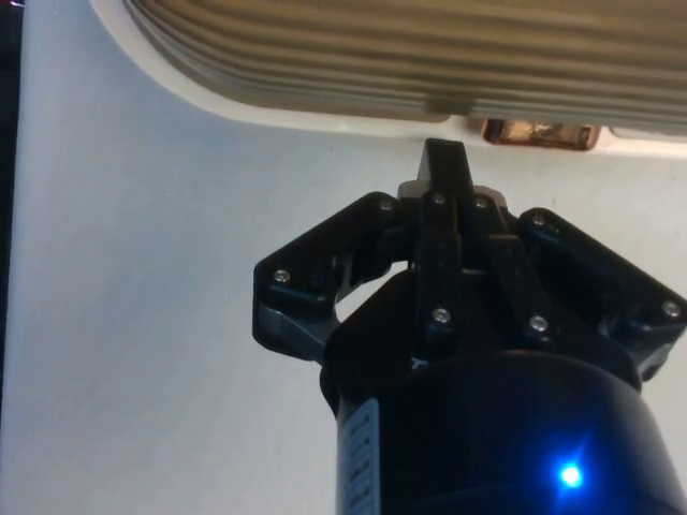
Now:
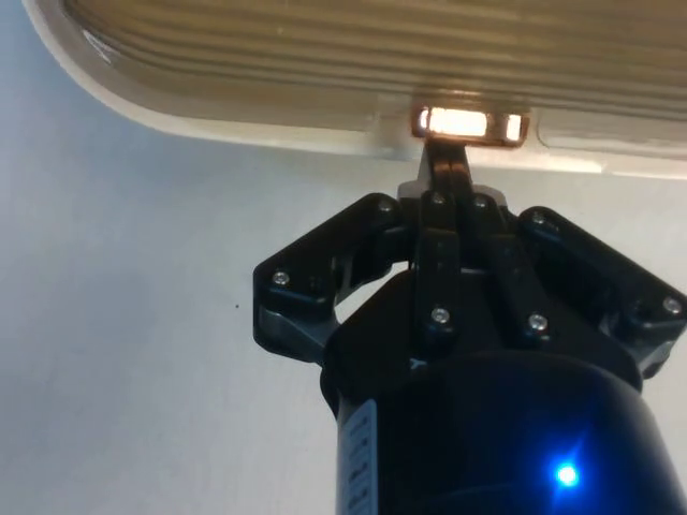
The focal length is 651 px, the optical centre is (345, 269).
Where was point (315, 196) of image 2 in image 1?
[377, 153]
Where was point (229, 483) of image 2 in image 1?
[283, 447]
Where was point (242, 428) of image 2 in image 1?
[296, 394]
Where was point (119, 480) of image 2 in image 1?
[173, 441]
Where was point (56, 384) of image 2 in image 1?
[108, 346]
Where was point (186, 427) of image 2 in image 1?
[240, 391]
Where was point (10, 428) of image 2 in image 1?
[63, 389]
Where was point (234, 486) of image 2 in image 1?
[288, 450]
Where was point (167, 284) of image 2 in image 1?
[220, 247]
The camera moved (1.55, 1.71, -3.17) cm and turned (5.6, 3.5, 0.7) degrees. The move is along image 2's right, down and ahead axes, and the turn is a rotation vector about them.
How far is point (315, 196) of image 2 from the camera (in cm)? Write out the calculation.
Match in image 1: (377, 153)
Lens distortion: small
With the camera's turn undone = (377, 153) rotated by (-5.6, -3.5, -0.7) degrees = (336, 218)
Shift in y = 218 - 196 = 22 px
Pixels from centre = 218 - 269 = -51 px
Depth = (focal length · move down - pixels from centre · move ahead) / shift = (651 · 1.71 - (-51) · (-3.17)) / 22 = (1113.21 - 161.67) / 22 = 951.54 / 22 = 43.3 cm
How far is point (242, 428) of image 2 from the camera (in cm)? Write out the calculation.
Match in image 1: (296, 394)
Lens distortion: small
With the camera's turn undone = (296, 394) rotated by (-5.6, -3.5, -0.7) degrees = (256, 463)
Shift in y = 463 - 428 = 35 px
Pixels from centre = 463 - 269 = 194 px
Depth = (focal length · move down - pixels from centre · move ahead) / shift = (651 · 1.71 - 194 · (-3.17)) / 35 = (1113.21 - (-614.98)) / 35 = 1728.19 / 35 = 49.4 cm
